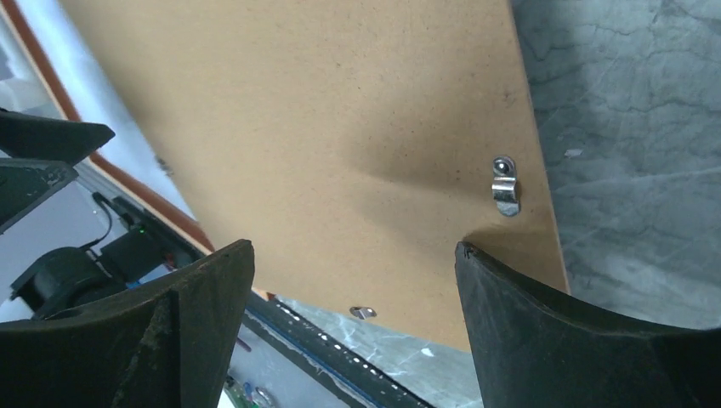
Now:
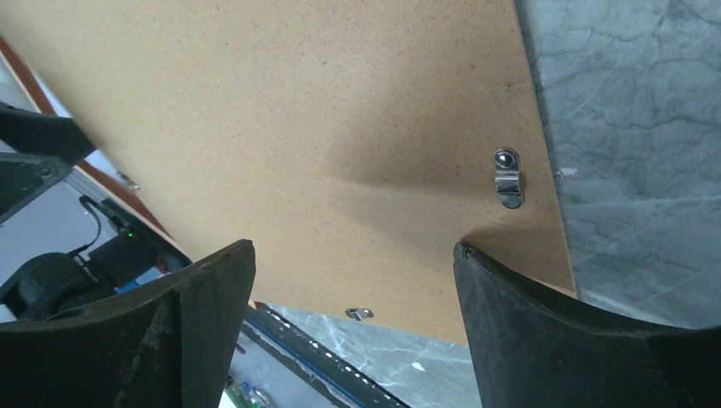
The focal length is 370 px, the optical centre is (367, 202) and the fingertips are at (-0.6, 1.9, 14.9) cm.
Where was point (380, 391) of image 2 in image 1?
[388, 381]
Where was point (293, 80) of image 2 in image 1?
[310, 79]
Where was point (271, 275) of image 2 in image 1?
[283, 268]
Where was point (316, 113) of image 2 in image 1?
[330, 112]
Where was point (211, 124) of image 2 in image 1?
[237, 116]
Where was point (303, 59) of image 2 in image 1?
[319, 61]
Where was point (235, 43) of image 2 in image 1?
[262, 42]
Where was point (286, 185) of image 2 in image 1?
[301, 180]
